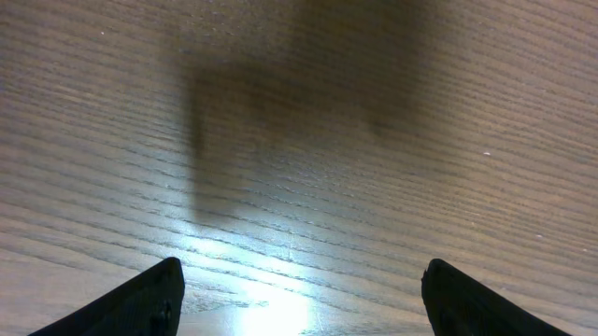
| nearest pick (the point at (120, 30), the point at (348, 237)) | the point at (120, 30) |
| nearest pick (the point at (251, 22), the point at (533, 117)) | the point at (251, 22) |
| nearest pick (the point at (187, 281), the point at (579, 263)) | the point at (187, 281) |
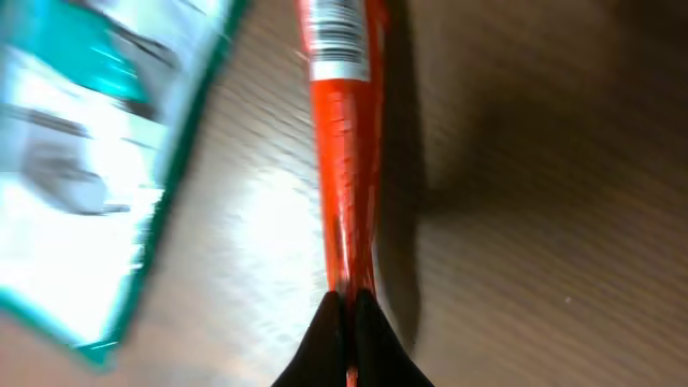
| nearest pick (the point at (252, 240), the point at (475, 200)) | the point at (475, 200) |
